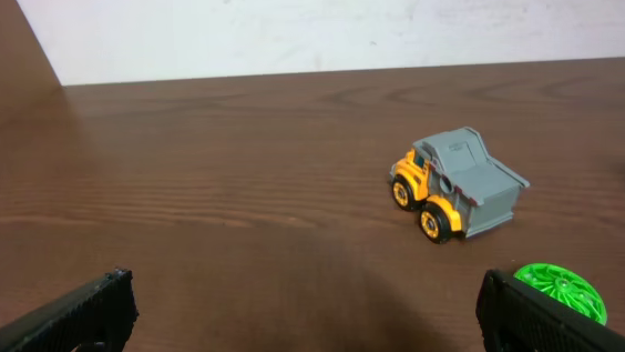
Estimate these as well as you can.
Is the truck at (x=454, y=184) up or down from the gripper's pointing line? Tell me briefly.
Move down.
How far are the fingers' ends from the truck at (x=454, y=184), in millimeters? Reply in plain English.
Straight-line range from the fingertips to the truck at (x=454, y=184): 206 mm.
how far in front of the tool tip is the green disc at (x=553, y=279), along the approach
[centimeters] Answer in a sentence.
The forward offset of the green disc at (x=553, y=279) from the gripper's fingertips along the gripper's pointing direction is 10.7 cm.
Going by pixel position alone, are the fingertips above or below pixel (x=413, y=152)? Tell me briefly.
In the frame, the fingertips are below pixel (x=413, y=152).
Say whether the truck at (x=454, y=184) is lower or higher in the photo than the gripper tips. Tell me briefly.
In the photo, the truck at (x=454, y=184) appears higher than the gripper tips.
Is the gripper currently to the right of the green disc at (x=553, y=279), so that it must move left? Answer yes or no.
no
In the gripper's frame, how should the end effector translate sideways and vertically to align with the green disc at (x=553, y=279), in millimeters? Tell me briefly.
You'd move 168 mm to the right and 101 mm down.
